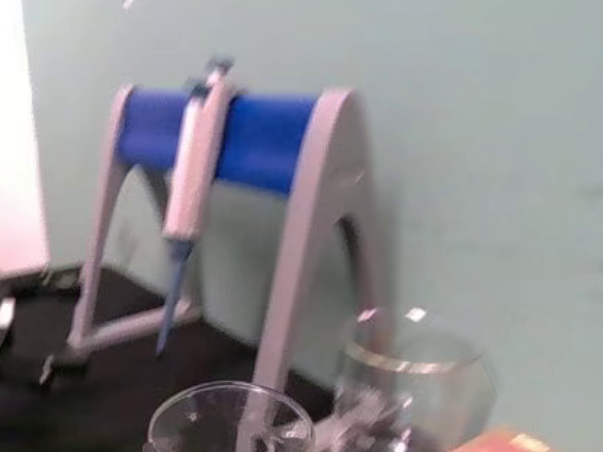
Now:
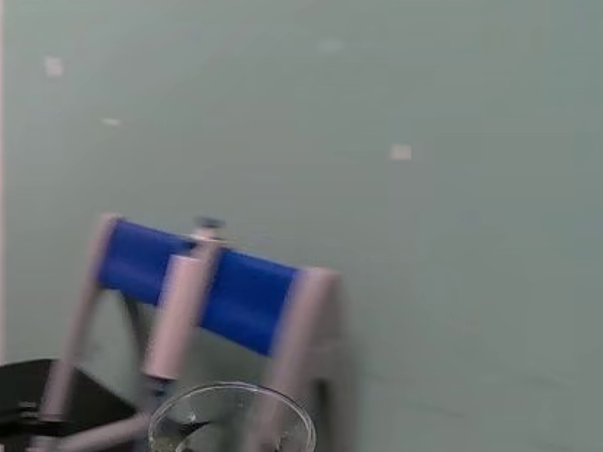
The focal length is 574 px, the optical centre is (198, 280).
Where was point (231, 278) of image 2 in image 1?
[246, 120]
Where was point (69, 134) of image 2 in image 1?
[89, 22]
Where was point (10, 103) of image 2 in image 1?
[32, 3]
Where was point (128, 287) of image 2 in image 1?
[147, 157]
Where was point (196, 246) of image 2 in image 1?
[208, 91]
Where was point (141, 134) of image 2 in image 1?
[159, 4]
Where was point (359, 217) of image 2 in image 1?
[390, 44]
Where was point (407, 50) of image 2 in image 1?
out of view
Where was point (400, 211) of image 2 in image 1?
[435, 27]
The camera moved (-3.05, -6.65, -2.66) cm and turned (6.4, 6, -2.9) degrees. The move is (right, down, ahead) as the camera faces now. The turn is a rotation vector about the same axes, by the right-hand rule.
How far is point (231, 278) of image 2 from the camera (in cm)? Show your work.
Match in image 1: (246, 120)
Lens distortion: small
Without the rotation = (246, 120) rotated by (-6.4, -6, 2.9) degrees = (192, 189)
Parallax in y = 189 - 278 = -89 px
Pixels from centre = 189 - 280 = -91 px
Depth = (focal length * move down - pixels from centre * move ahead) / parallax = (574 * (-6.65) - (-91) * (-2.66)) / (-89) = (-3817.1 - 242.06) / (-89) = -4059.16 / (-89) = 45.6 cm
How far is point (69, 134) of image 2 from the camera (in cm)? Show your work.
Match in image 1: (89, 22)
Lens distortion: small
Without the rotation = (89, 22) rotated by (-6.4, -6, 2.9) degrees = (43, 84)
Parallax in y = 84 - 134 = -50 px
Pixels from centre = 84 - 280 = -196 px
Depth = (focal length * move down - pixels from centre * move ahead) / parallax = (574 * (-6.65) - (-196) * (-2.66)) / (-50) = (-3817.1 - 521.36) / (-50) = -4338.46 / (-50) = 86.8 cm
